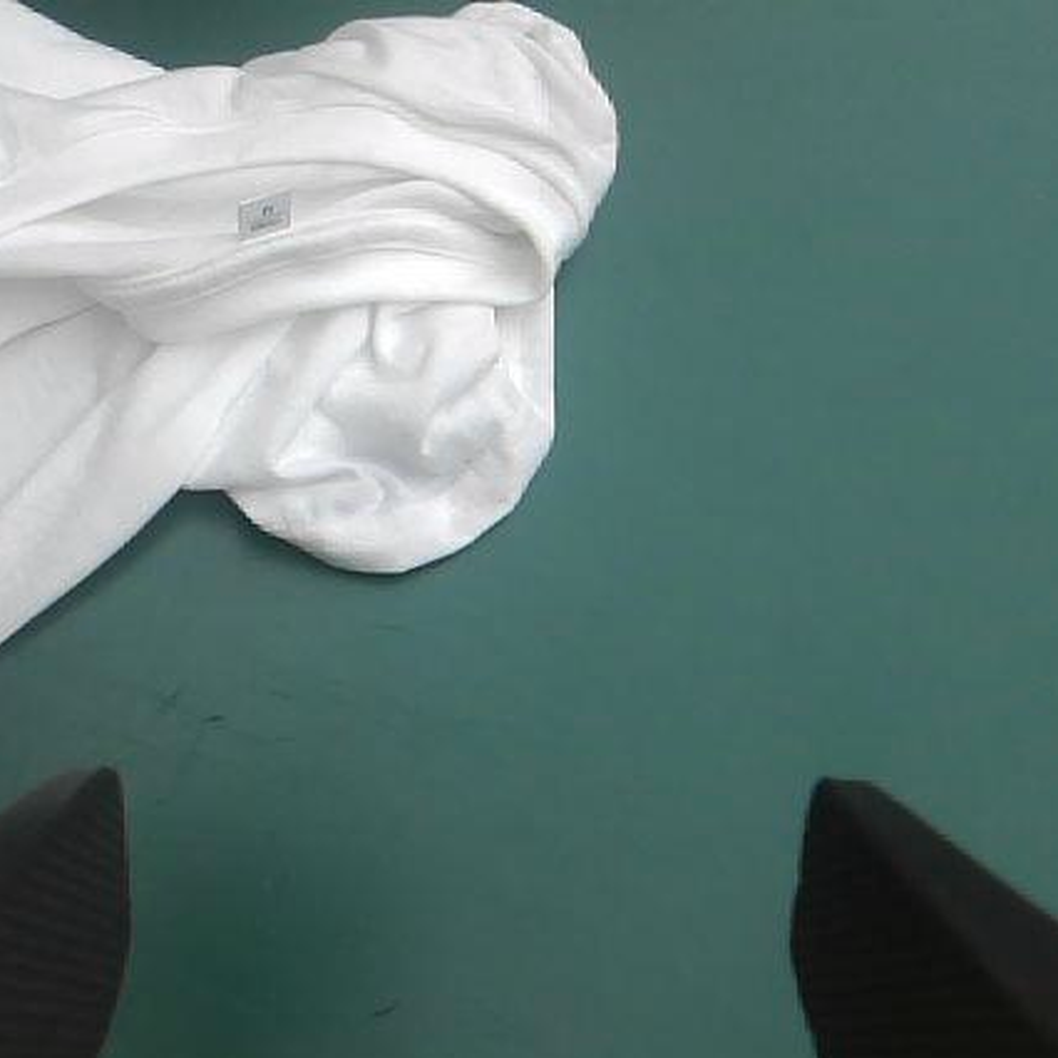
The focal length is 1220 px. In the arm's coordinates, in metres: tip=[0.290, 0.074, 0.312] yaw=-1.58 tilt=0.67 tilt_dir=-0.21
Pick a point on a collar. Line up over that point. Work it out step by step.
Collar: at (266, 212)
Where the gripper would land: (321, 891)
Gap right in the picture ≈ -0.027 m
Gap up in the picture ≈ 0.189 m
Picture right, in the arm's axes = (cos(yaw), sin(yaw)) = (cos(-1.58), sin(-1.58)) = (-0.009, -1.000)
Picture up, in the arm's axes = (-sin(yaw), cos(yaw)) = (1.000, -0.009)
Move = gap right · picture right + gap up · picture up = -0.027 · (-0.009, -1.000) + 0.189 · (1.000, -0.009) = (0.189, 0.025) m
New position = tip + move = (0.290, 0.074) + (0.189, 0.025) = (0.479, 0.099) m
Length of the move = √(0.189² + 0.025²) = 0.191 m
Already lined up (within 0.02 m)? 0.191 ≥ 0.02, so no
